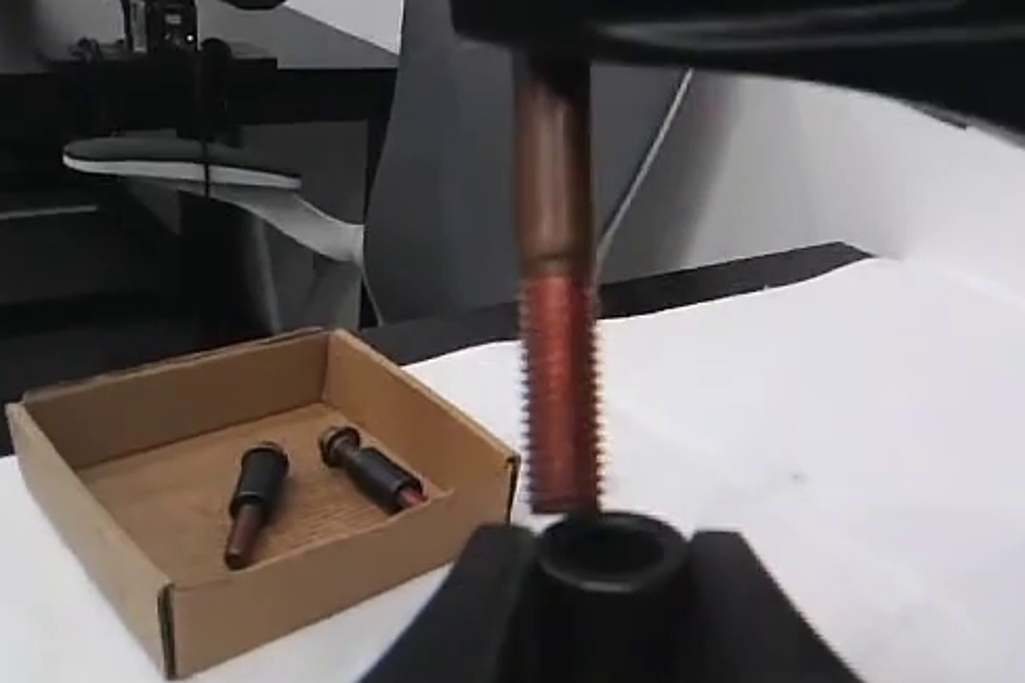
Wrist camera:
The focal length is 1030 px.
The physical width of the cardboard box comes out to 6.1 inches.
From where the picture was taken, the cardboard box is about 18.6 inches away.
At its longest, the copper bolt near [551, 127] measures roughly 1.9 inches.
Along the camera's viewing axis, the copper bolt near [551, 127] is 4.3 inches out.
